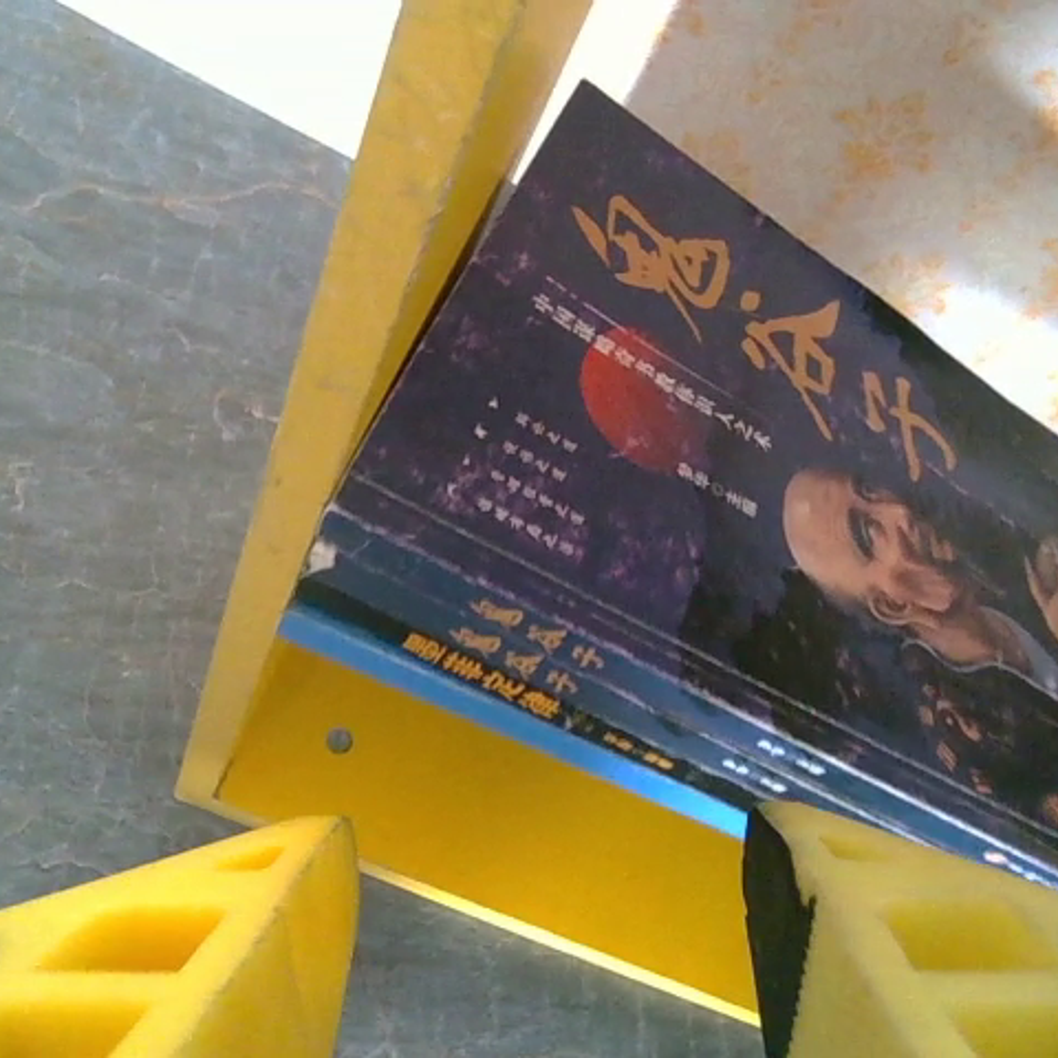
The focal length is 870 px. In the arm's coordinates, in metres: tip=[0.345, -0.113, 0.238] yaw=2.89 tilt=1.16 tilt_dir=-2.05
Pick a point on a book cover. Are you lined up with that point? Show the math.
Book cover: pixel (657, 428)
Going straight down, the gripper lands: below the image
Offset right in the image ≈ 0.043 m
Offset up in the image ≈ 0.109 m
Image right, in the arm's axes = (cos(yaw), sin(yaw)) = (cos(2.89), sin(2.89)) = (-0.969, 0.249)
Image up, in the arm's axes = (-sin(yaw), cos(yaw)) = (-0.249, -0.969)
Move = offset right × image right + offset up × image up = 0.043 × (-0.969, 0.249) + 0.109 × (-0.249, -0.969) = (-0.069, -0.095) m
New position = tip + move = (0.345, -0.113) + (-0.069, -0.095) = (0.276, -0.208) m
Distance to move = √((-0.069)² + (-0.095)²) = 0.117 m
Lined up (within 0.02 m)? 0.117 ≥ 0.02, so no
